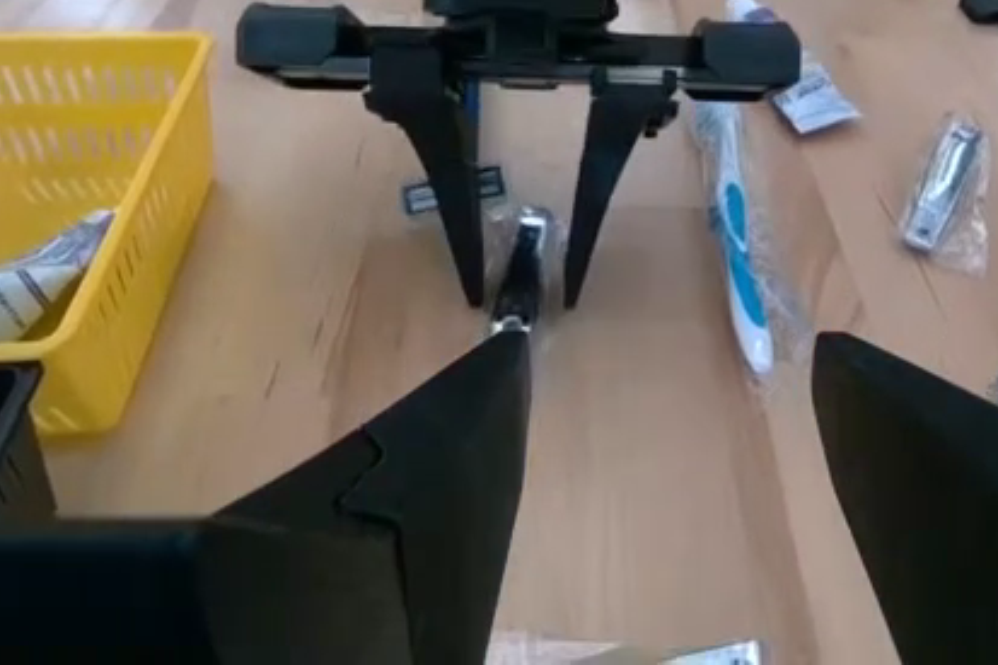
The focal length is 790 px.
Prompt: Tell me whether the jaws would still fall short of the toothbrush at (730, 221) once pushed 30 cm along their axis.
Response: nope

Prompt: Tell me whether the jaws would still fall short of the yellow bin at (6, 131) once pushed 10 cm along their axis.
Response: yep

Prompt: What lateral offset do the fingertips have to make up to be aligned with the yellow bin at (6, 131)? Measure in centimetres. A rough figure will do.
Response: left: 24 cm

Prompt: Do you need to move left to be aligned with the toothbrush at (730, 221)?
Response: nope

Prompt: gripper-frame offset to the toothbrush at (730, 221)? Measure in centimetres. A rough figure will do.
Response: right: 4 cm, down: 4 cm and forward: 19 cm

